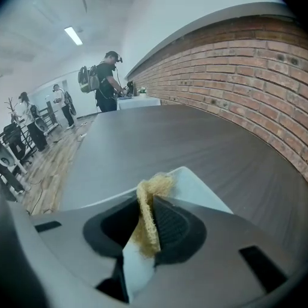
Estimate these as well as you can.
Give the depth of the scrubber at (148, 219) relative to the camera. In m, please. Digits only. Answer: 0.094
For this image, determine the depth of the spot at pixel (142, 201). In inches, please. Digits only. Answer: 3.9
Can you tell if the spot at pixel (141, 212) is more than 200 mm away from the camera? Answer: no
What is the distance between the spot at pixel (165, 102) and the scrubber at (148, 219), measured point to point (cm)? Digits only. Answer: 128.9
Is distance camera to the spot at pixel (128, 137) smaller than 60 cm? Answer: yes
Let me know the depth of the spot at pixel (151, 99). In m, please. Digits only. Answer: 1.170
